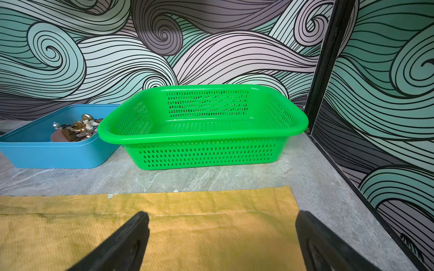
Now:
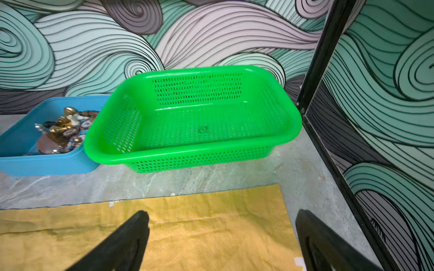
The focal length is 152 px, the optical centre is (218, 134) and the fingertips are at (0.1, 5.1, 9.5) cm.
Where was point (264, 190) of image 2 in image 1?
[273, 191]
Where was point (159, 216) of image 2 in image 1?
[159, 209]
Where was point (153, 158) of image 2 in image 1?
[161, 143]
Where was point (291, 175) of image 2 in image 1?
[302, 180]
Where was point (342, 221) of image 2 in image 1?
[365, 226]
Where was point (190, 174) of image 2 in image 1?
[195, 174]
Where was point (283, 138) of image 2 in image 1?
[291, 131]
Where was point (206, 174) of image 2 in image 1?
[212, 174]
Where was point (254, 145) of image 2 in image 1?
[261, 134]
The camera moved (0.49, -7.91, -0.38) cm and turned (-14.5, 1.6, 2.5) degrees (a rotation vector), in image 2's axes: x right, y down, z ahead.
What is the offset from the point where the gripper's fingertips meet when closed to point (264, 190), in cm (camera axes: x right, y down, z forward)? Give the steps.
In image 1: (273, 191)
Lens distortion: small
With the camera's turn undone = (273, 191) rotated by (14.5, -1.6, -2.5) degrees = (267, 148)
Shift in y = 148 - 190 = -42 px
Pixels from centre = 148 - 134 = 14 px
Depth = (focal length * move down - pixels from centre * move ahead) / shift = (152 * (-7.91) - 14 * (-0.38)) / (-42) = (-1202.32 - (-5.32)) / (-42) = -1197 / (-42) = 28.5 cm
Right of the camera ≈ 8.5 cm
Down from the camera ≈ 9.9 cm
Offset = (right, down, depth) - fingertips = (8.5, 9.9, 28.5) - (0.1, 5.1, 9.5) = (8.4, 4.8, 19.0) cm
Between the fingers? no
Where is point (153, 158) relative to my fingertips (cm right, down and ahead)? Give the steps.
In image 1: (161, 143)
Lens distortion: small
With the camera's turn undone = (161, 143) rotated by (14.5, -1.6, -2.5) degrees = (155, 107)
Shift in y = 107 - 158 = -51 px
Pixels from centre = 107 - 134 = -27 px
Depth = (focal length * move down - pixels from centre * move ahead) / shift = (152 * (-7.91) - (-27) * (-0.38)) / (-51) = (-1202.32 - 10.26) / (-51) = -1212.58 / (-51) = 23.8 cm
Right of the camera ≈ -10.3 cm
Down from the camera ≈ 3.5 cm
Offset = (right, down, depth) - fingertips = (-10.3, 3.5, 23.8) - (0.1, 5.1, 9.5) = (-10.4, -1.6, 14.3) cm
Between the fingers? no
